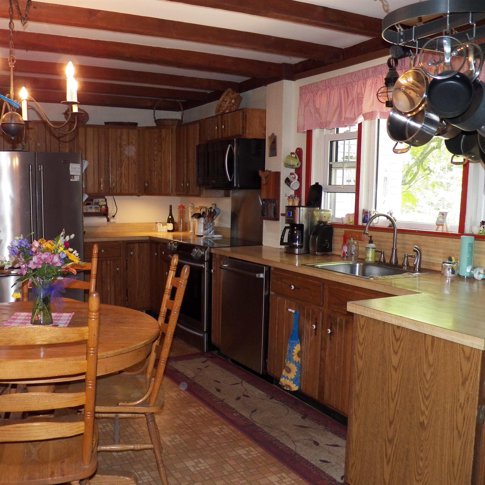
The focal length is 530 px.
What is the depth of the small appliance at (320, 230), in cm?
409.7
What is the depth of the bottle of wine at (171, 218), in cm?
606.1
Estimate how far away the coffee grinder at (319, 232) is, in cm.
409.7
